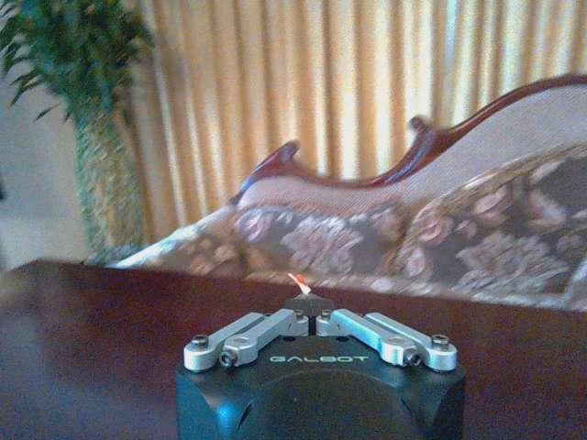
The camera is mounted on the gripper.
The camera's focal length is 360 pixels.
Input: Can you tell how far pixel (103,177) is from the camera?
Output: 78.9 inches
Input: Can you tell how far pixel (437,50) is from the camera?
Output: 69.4 inches
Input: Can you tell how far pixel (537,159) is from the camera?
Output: 44.5 inches
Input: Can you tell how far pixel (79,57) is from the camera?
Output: 64.2 inches
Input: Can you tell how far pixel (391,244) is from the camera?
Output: 53.6 inches
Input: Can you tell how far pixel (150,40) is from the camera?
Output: 73.0 inches
